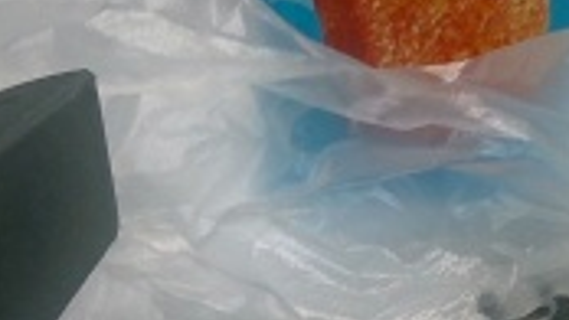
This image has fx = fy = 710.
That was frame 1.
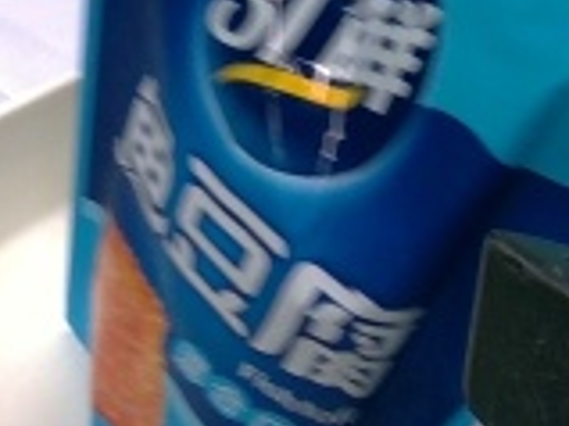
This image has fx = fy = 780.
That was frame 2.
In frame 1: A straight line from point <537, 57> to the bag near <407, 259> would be 5.1 centimeters long.
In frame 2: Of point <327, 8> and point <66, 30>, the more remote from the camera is point <66, 30>.
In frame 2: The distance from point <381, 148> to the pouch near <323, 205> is 2.0 centimeters.
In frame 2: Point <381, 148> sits 18.2 centimeters from the camera.
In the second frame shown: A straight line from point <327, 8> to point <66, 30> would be 40.3 centimeters long.
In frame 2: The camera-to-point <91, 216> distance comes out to 28.3 centimeters.
